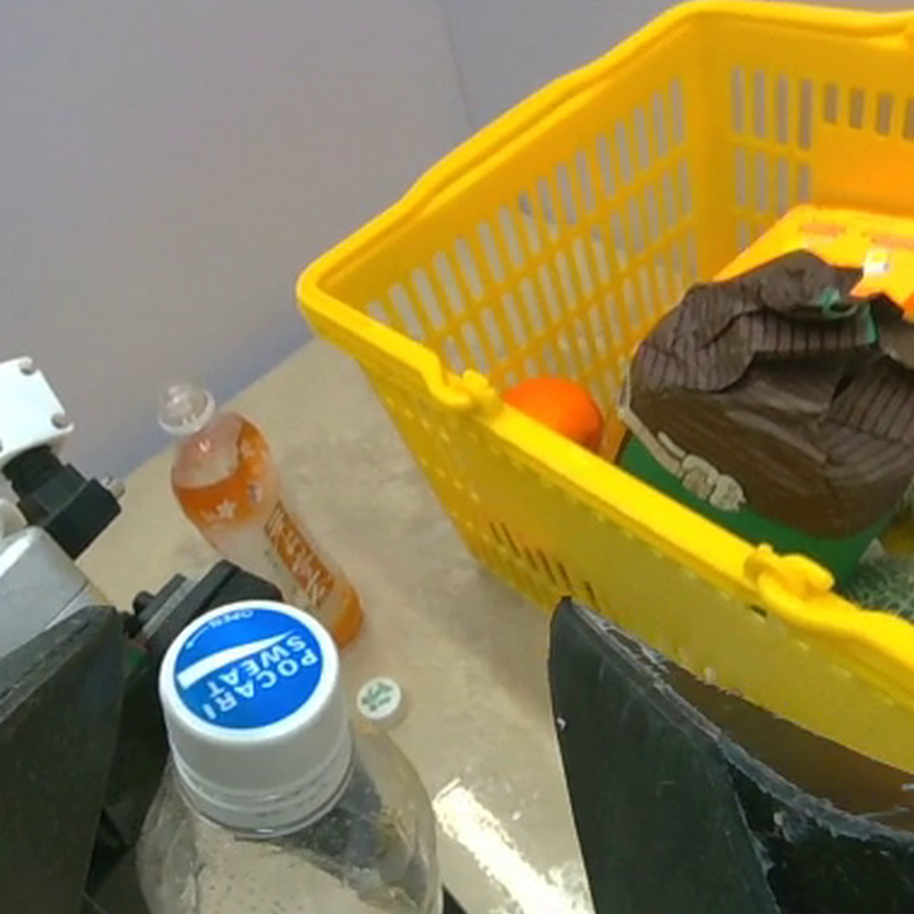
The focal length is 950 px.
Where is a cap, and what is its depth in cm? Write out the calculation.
Pixel: (254, 705)
Endpoints: (237, 603), (274, 827)
Apparent span = √((274 - 237)² + (827 - 603)²) = 227 px
Physical span ≈ 3.8 cm
Distance from the camera = focal length · physical span / apparent span = 950 · 3.8 / 227 = 15.9 cm
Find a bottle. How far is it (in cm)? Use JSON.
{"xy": [285, 842], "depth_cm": 16.2}
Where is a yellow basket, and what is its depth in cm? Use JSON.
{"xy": [538, 252], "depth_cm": 56.1}
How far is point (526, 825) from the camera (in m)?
0.513
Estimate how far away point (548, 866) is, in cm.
49.6
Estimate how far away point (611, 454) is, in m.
0.418
